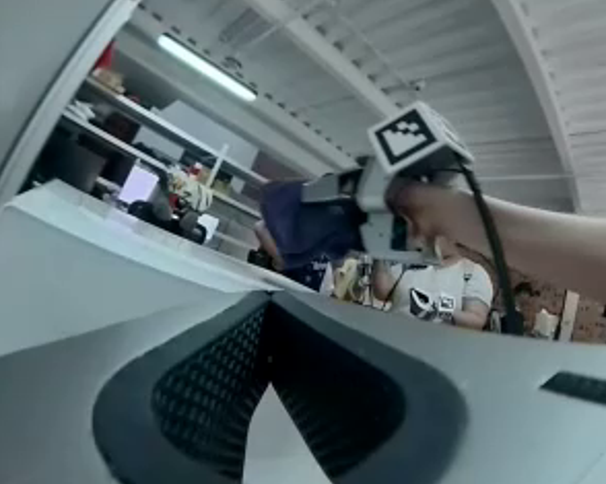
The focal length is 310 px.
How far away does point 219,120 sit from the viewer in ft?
12.736

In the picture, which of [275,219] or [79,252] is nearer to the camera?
[79,252]

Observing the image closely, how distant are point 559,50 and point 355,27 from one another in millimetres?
1600

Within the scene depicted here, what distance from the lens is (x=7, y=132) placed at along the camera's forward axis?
0.477 m

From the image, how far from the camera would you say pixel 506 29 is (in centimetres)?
164.1

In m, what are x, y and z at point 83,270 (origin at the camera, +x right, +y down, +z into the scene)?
(-0.135, 0.026, 0.175)

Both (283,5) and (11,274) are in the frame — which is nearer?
(11,274)

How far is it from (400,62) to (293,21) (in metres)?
1.032

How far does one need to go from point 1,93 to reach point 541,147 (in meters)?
4.175

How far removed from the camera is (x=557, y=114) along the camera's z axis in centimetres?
203.5

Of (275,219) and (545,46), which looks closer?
(275,219)

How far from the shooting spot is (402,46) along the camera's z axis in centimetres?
215.8

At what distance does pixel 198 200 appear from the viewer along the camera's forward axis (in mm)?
1806

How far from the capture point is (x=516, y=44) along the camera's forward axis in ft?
5.004

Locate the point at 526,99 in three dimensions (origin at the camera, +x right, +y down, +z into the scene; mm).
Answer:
(2056, -1118, 2293)

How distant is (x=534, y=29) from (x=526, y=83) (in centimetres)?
61.2

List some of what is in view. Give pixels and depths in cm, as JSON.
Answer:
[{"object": "cloth", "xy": [293, 217], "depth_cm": 38.5}]

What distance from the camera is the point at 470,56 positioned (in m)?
2.020
